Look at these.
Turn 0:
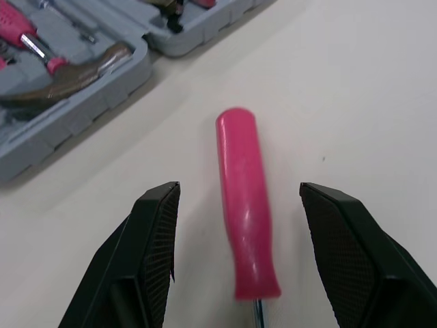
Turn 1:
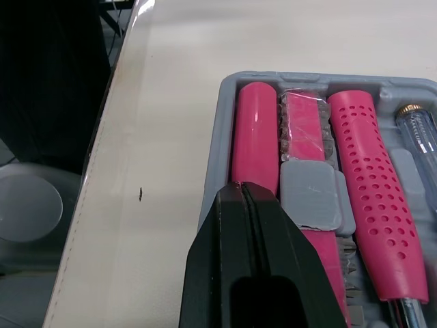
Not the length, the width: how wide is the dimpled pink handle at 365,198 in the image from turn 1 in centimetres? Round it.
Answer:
2
